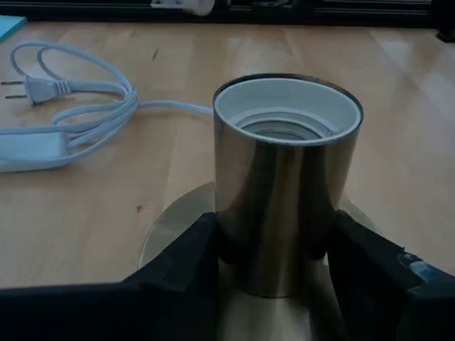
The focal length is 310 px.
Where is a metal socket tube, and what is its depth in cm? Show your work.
Pixel: (288, 117)
Edges: (288, 74), (288, 295)
Size in the image = 295 - 74 = 221 px
True size ≈ 6.8 cm
Distance = focal length × true size / size in the image = 310 × 6.8 / 221 = 9.5 cm
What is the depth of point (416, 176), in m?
0.236
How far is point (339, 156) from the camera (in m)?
0.074
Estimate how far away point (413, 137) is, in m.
0.272
